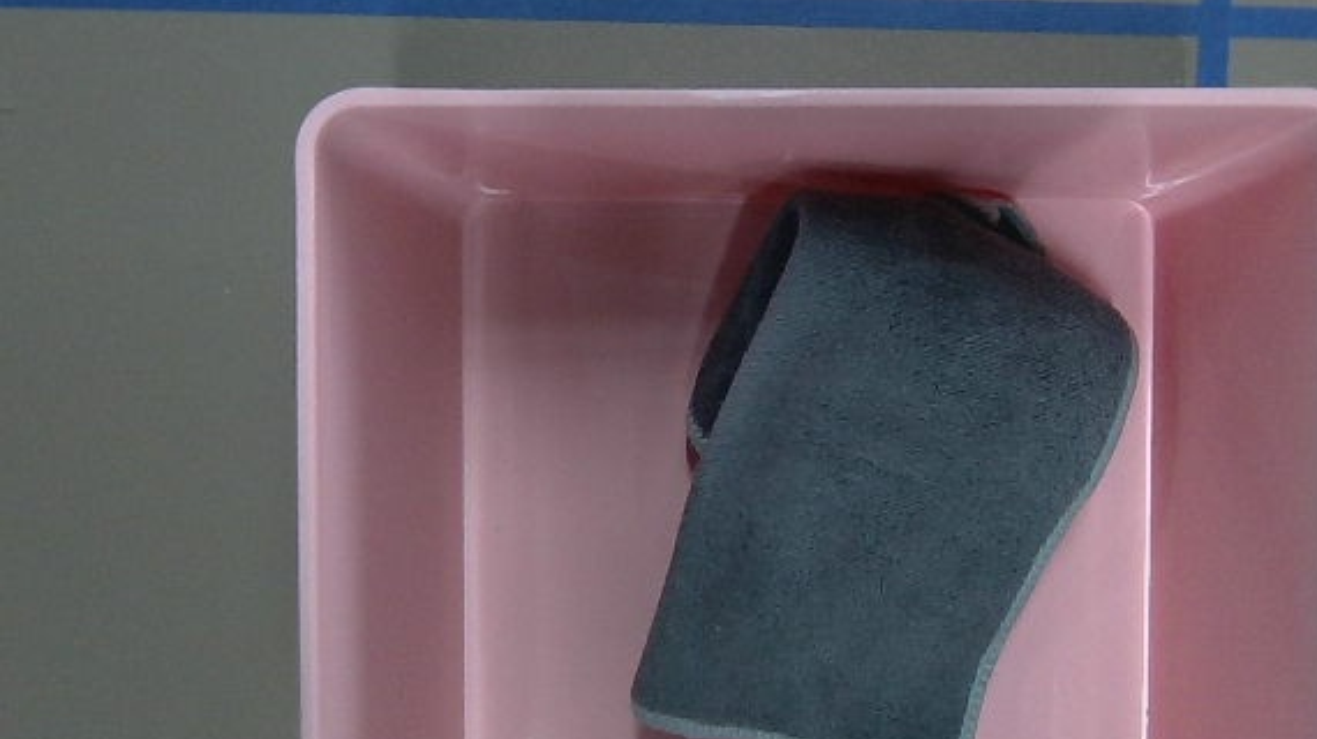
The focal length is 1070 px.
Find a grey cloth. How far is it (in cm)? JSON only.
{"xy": [911, 396], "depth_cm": 30.9}
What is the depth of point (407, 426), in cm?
30.2
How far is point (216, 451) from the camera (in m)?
0.353
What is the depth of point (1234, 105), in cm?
24.5
